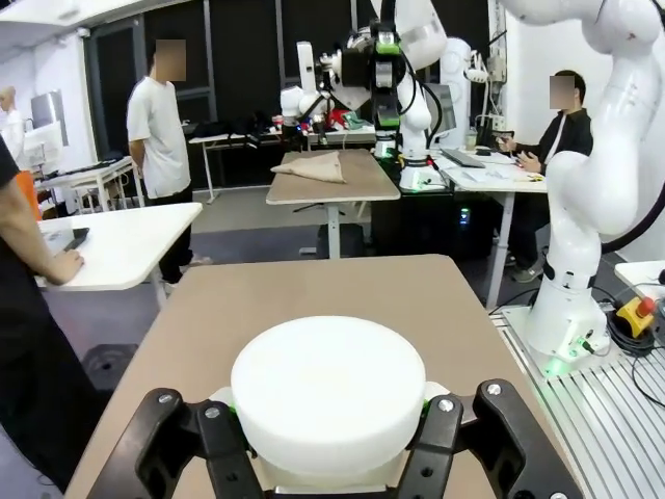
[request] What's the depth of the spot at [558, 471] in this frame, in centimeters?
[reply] 6.8 cm from the camera.
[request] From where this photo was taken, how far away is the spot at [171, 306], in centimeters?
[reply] Approximately 68.5 cm.
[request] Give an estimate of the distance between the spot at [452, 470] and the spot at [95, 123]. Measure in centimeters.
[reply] About 589.3 cm.
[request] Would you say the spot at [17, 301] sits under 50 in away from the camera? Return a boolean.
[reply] true
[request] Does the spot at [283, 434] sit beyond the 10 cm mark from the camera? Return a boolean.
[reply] false
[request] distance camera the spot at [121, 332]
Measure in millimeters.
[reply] 2061 mm from the camera.
